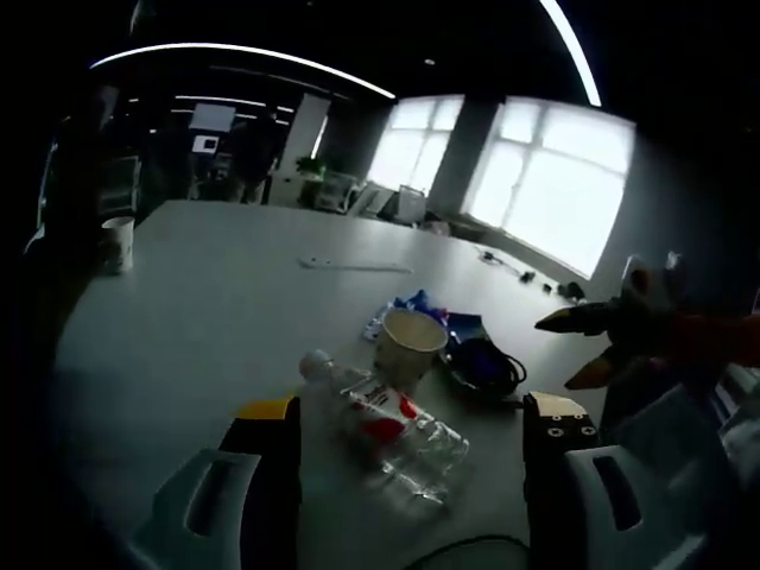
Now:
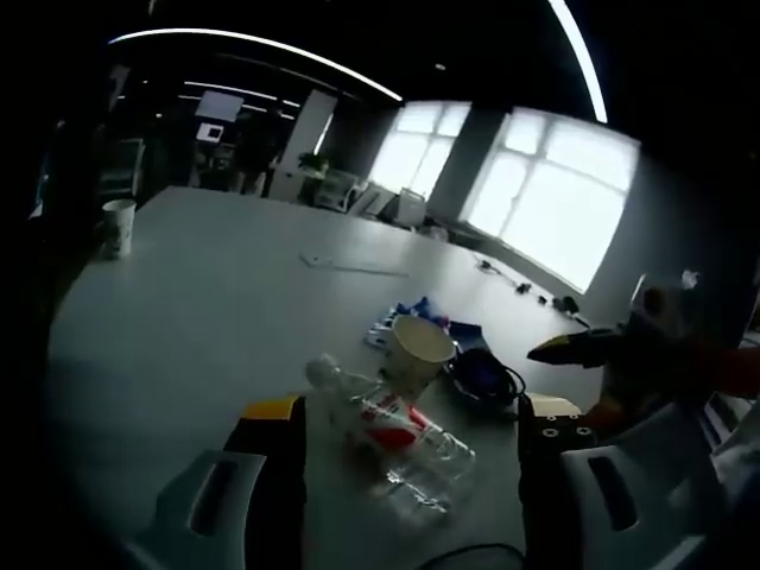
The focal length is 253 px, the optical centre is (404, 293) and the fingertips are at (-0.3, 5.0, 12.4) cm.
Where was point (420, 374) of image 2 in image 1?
[413, 365]
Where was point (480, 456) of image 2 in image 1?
[476, 445]
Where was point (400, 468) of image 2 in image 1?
[393, 459]
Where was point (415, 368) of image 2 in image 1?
[406, 359]
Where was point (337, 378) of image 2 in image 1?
[330, 372]
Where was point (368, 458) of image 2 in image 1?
[361, 451]
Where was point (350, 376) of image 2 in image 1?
[346, 370]
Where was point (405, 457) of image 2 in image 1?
[397, 448]
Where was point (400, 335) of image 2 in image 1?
[389, 328]
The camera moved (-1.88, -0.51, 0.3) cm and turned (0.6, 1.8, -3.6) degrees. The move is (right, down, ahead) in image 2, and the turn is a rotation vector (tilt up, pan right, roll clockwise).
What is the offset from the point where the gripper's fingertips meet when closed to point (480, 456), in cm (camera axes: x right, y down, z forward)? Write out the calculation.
Match in image 1: (476, 445)
Lens distortion: too large to triangulate
Depth ≈ 21.8 cm
Right of the camera ≈ 8.0 cm
Down from the camera ≈ 17.2 cm
From the fingertips = (right, down, depth) − fingertips = (8.0, 17.2, 21.8) − (-0.3, 5.0, 12.4) = (8.3, 12.2, 9.4) cm
Would closing now pinch that exact spot? no
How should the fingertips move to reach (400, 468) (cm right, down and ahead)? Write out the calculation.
Match in image 1: (393, 459)
Lens distortion: too large to triangulate
Depth ≈ 15.3 cm
Right of the camera ≈ -0.3 cm
Down from the camera ≈ 12.8 cm
From the fingertips = (right, down, depth) − fingertips = (-0.3, 12.8, 15.3) − (-0.3, 5.0, 12.4) = (0.0, 7.8, 2.9) cm
Would closing now pinch that exact spot? no
